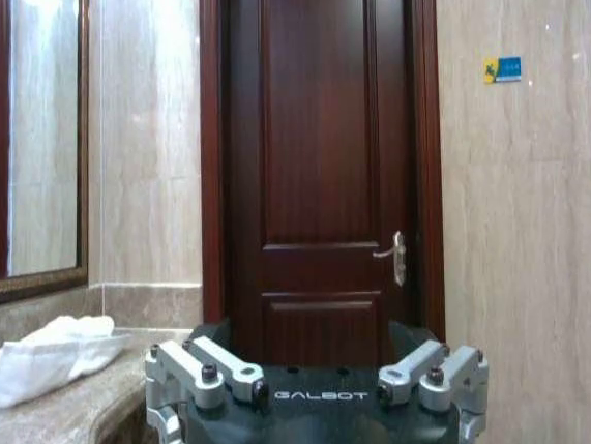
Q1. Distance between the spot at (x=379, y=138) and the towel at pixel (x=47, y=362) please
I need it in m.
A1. About 1.10 m apart.

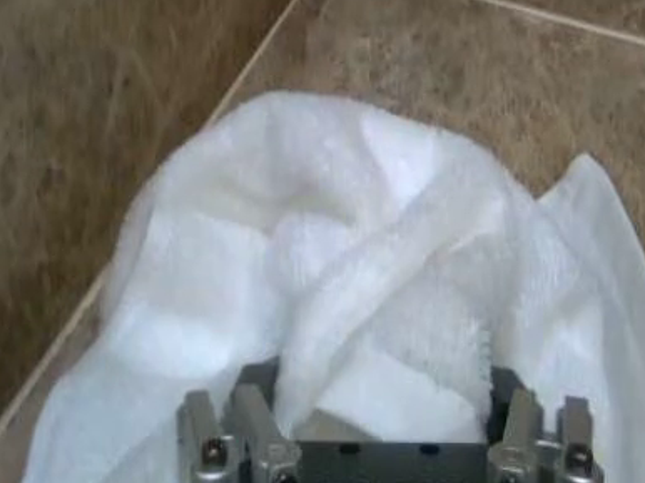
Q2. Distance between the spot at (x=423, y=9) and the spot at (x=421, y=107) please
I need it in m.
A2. About 0.10 m apart.

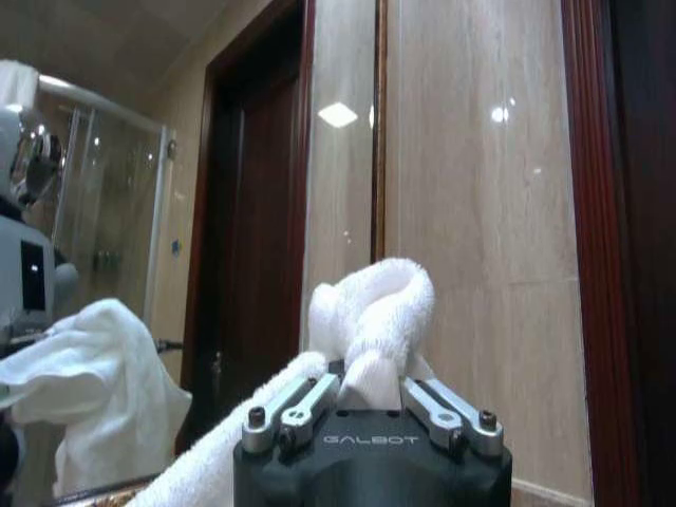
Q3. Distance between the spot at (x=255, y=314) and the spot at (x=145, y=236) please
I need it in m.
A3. About 1.06 m apart.

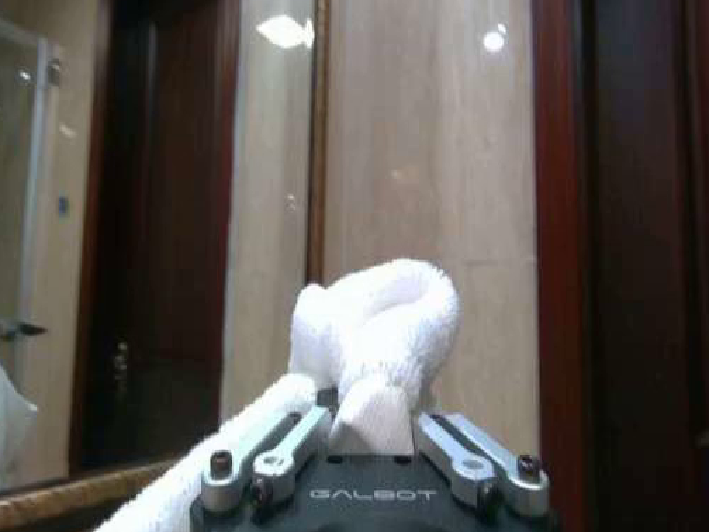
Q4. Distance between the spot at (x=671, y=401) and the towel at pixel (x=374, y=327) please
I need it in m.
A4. About 0.72 m apart.

